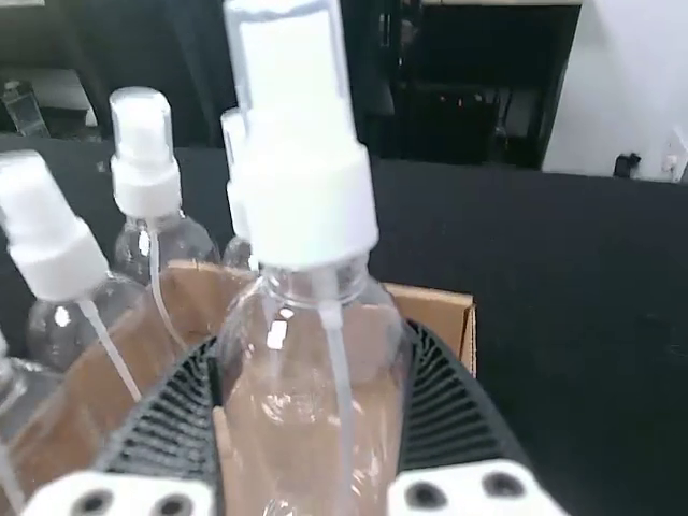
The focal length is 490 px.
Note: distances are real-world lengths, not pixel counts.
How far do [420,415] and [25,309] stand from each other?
313mm

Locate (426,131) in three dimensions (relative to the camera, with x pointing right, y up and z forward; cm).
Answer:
(32.6, 44.5, 179.3)

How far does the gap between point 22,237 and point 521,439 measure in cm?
20.9

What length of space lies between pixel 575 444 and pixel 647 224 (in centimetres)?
20.3

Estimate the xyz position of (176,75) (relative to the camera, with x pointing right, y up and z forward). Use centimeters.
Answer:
(-22.9, 25.3, 70.1)

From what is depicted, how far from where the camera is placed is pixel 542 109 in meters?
1.854

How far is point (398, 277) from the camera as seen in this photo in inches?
12.50

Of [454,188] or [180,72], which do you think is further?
[180,72]

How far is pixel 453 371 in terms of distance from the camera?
10.5cm

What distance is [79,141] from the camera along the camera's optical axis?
1.712 feet

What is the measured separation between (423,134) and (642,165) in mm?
774

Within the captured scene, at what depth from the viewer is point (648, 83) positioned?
1600 millimetres

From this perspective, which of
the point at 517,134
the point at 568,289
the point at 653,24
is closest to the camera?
the point at 568,289

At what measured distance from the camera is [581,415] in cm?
22.5

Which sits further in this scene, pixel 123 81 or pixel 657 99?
pixel 657 99

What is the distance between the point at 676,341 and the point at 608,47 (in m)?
1.723

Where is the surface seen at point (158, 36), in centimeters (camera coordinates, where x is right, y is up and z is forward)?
(-24.3, 29.5, 66.7)

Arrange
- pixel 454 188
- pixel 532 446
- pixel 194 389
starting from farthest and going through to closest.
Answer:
1. pixel 454 188
2. pixel 532 446
3. pixel 194 389

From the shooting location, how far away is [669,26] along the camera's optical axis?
1492 mm

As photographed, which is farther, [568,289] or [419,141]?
[419,141]

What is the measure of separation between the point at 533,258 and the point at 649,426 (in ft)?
0.425

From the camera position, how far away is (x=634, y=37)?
1.571 metres

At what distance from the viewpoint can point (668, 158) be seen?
62.19 inches
